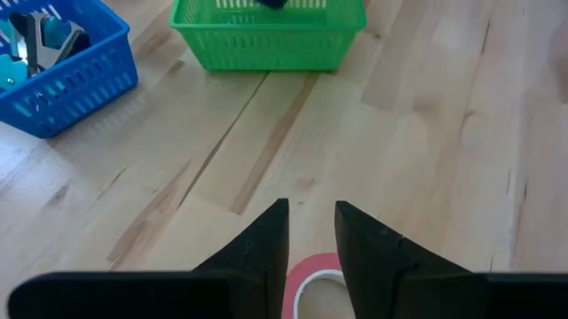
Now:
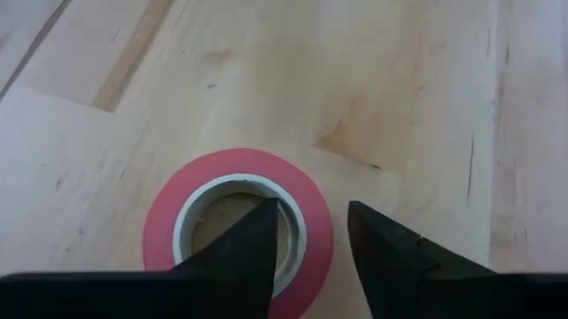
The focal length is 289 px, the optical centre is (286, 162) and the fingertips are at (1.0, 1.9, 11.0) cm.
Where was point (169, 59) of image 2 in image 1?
[276, 183]
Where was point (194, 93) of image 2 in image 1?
[291, 207]
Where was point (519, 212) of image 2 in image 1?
out of view
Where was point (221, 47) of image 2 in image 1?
[309, 176]
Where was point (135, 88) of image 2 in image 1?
[255, 200]
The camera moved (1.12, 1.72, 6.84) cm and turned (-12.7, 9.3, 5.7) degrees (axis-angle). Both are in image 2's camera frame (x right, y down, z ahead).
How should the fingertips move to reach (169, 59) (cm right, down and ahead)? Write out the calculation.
In image 1: (276, 183)
Lens distortion: small
Corrected for the turn = (276, 183) rotated by (12.7, -9.3, -5.7) degrees = (227, 122)
Parallax in y = 122 − 59 = 63 px
Pixels from centre = 122 − 162 = -40 px
Depth = (focal length × move down − pixels from centre × move ahead) / parallax = (289 × 1.72 − (-40) × 6.84) / 63 = (497.08 − (-273.6)) / 63 = 770.68 / 63 = 12.2 cm
Right of the camera = (x − centre x) × depth / focal length = (169 − 286) × 12.2 / 289 = -4.9 cm
Down from the camera = (y − centre y) × depth / focal length = (59 − 162) × 12.2 / 289 = -4.3 cm
From the fingertips = (right, down, depth) − fingertips = (-4.9, -4.3, 12.2) − (1.0, 1.9, 11.0) = (-5.9, -6.2, 1.2) cm
Would the fingertips close on that exact spot? no
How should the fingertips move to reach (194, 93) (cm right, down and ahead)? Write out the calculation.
In image 1: (291, 207)
Lens distortion: small
Corrected for the turn = (291, 207) rotated by (12.7, -9.3, -5.7) degrees = (245, 144)
Parallax in x = 245 − 194 = 51 px
Pixels from centre = 245 − 286 = -41 px
Depth = (focal length × move right − pixels from centre × move ahead) / parallax = (289 × 1.12 − (-41) × 6.84) / 51 = (323.68 − (-280.44)) / 51 = 604.12 / 51 = 11.8 cm
Right of the camera = (x − centre x) × depth / focal length = (194 − 286) × 11.8 / 289 = -3.8 cm
Down from the camera = (y − centre y) × depth / focal length = (93 − 162) × 11.8 / 289 = -2.8 cm
From the fingertips = (right, down, depth) − fingertips = (-3.8, -2.8, 11.8) − (1.0, 1.9, 11.0) = (-4.8, -4.7, 0.8) cm
Would the fingertips close on that exact spot? no
